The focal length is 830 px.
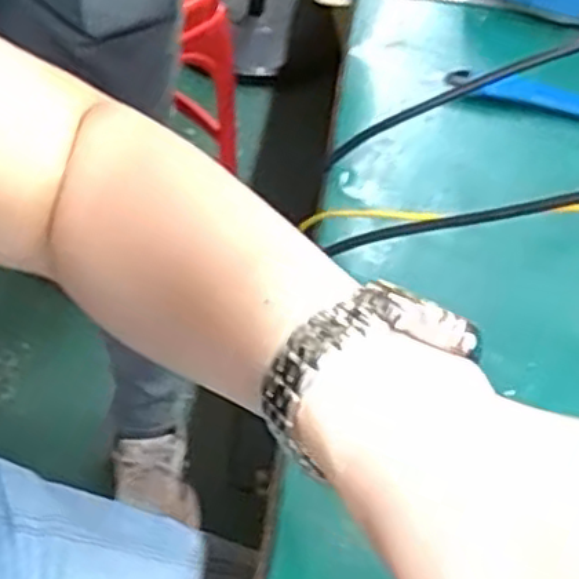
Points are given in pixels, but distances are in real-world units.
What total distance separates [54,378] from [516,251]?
0.912m

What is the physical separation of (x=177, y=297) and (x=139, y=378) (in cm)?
74.6

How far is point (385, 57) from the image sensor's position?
508 millimetres

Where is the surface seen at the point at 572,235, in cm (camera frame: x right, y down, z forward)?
(13.5, -2.7, 42.2)

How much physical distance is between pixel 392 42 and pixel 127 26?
209mm

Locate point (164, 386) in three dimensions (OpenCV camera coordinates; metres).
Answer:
(-0.157, 0.120, 1.016)

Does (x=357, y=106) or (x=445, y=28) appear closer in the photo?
(x=357, y=106)

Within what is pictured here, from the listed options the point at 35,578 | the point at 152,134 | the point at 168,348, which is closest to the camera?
the point at 168,348

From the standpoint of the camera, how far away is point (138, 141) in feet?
1.042

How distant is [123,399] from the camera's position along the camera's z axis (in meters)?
0.996

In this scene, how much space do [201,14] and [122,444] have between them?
599 millimetres

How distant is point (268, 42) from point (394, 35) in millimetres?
1386

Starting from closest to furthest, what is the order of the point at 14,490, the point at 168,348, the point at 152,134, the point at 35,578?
the point at 168,348 < the point at 152,134 < the point at 35,578 < the point at 14,490

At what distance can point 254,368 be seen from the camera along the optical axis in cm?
22.7

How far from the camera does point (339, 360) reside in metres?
0.208

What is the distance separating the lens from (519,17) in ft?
1.797

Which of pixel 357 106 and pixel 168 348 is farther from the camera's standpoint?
pixel 357 106

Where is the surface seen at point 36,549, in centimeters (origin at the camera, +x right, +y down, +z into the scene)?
(-14.5, 14.8, 45.9)

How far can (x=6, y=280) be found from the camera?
4.256 feet

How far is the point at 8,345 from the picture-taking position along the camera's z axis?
1226mm

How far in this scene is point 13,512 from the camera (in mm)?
468

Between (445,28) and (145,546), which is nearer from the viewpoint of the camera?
(145,546)

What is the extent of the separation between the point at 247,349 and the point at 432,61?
0.331m
